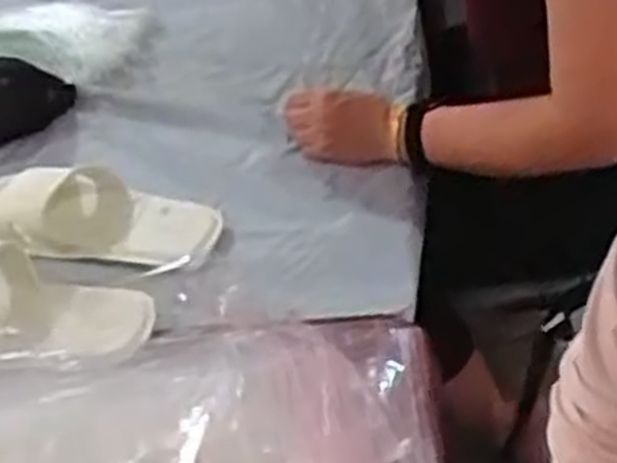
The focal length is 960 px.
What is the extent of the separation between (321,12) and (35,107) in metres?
0.346

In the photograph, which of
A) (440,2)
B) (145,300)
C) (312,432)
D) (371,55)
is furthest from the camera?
(440,2)

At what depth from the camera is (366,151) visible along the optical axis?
3.148ft

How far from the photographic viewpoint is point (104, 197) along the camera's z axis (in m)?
0.990

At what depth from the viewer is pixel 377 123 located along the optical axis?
0.951 metres

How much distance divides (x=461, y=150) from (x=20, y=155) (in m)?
0.472

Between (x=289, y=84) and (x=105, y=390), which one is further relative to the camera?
(x=289, y=84)

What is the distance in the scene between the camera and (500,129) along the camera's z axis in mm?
872

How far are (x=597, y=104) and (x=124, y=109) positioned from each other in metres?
0.517

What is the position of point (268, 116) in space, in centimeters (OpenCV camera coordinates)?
(-4.3, -12.5, 105.3)

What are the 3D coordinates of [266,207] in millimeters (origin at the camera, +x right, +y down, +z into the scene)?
(-40, -22, 927)

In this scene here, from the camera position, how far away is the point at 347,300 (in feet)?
2.852

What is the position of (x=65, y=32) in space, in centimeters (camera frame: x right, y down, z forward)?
(-28.4, -23.1, 114.9)

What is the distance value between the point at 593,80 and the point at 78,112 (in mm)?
569

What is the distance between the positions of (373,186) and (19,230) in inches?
13.43

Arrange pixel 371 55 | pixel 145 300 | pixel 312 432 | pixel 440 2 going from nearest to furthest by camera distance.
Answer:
pixel 312 432, pixel 145 300, pixel 371 55, pixel 440 2

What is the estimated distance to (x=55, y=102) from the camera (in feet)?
3.612

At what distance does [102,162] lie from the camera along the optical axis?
1031 mm

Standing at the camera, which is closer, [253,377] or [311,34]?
[253,377]

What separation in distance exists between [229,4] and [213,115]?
0.560 feet

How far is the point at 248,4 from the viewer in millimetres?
1161

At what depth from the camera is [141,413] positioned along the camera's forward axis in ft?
2.422

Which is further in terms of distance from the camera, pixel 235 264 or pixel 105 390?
pixel 235 264
